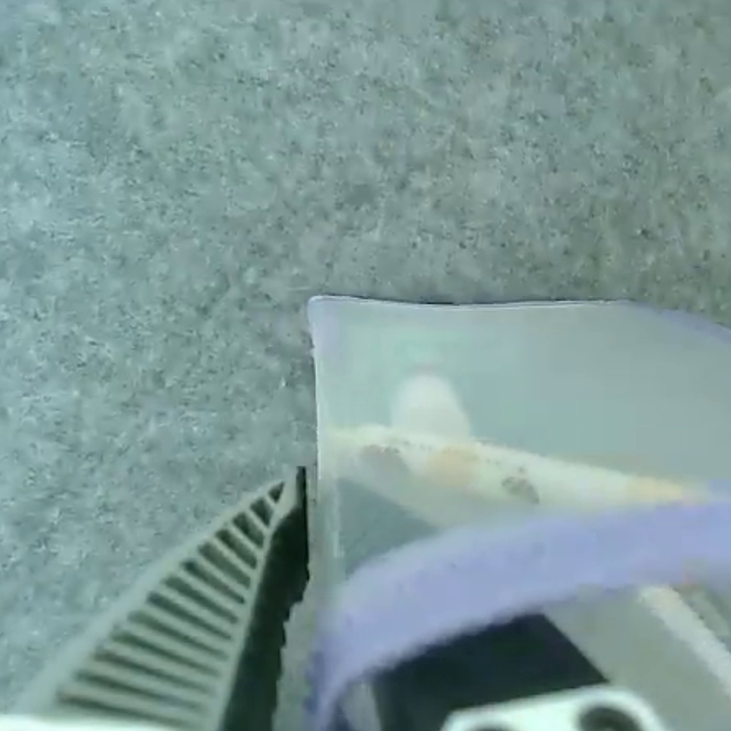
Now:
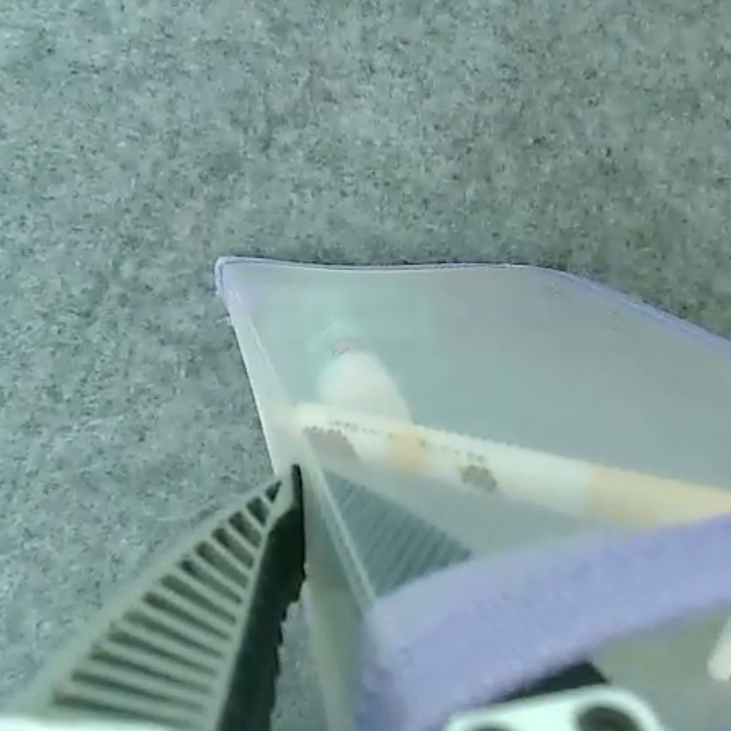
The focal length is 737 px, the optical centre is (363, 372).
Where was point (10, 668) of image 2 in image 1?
[59, 635]
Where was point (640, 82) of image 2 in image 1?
out of view
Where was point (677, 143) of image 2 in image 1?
out of view
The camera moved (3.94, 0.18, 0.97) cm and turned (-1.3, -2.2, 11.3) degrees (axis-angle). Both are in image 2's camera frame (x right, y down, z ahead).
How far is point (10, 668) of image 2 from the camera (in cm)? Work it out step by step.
Match in image 1: (59, 635)
Lens distortion: small
Corrected for the turn = (59, 635) rotated by (1.3, 2.2, -11.3) degrees = (148, 663)
Parallax in x = 148 - 10 = 138 px
Pixels from centre = 148 - 363 = -215 px
Depth = (focal length × move right - pixels from centre × move ahead) / parallax = (737 × 3.94 - (-215) × 0.97) / 138 = (2903.78 - (-208.55)) / 138 = 3112.33 / 138 = 22.6 cm
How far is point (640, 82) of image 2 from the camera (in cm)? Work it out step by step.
Match in image 1: out of view, so can't triangulate
Depth ≈ 25.4 cm
